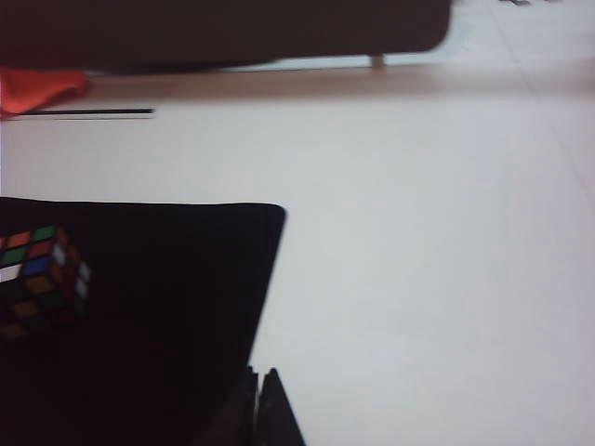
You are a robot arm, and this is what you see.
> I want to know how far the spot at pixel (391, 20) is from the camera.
59.0 cm
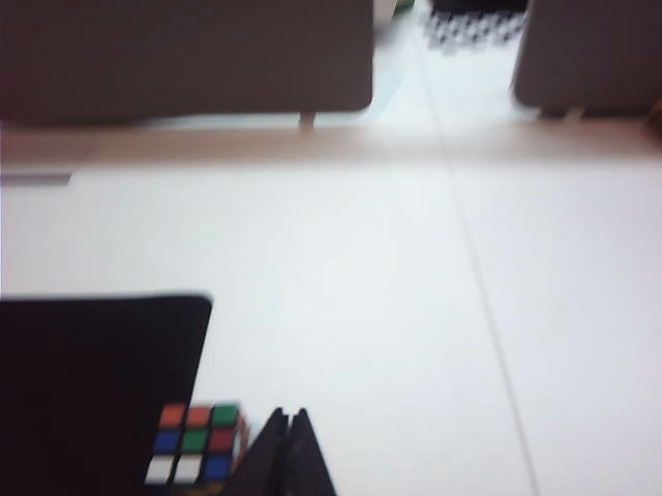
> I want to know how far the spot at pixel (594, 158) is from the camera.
64.3 cm
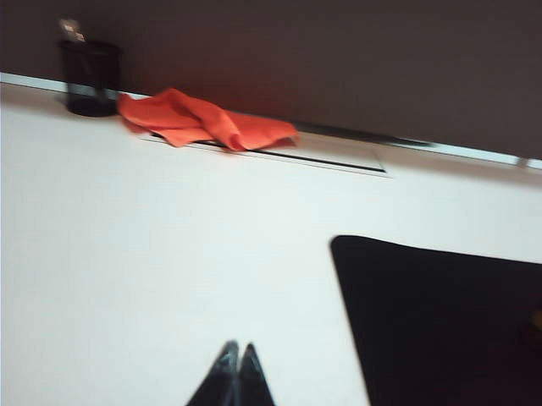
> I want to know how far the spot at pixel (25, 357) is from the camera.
24.3 cm
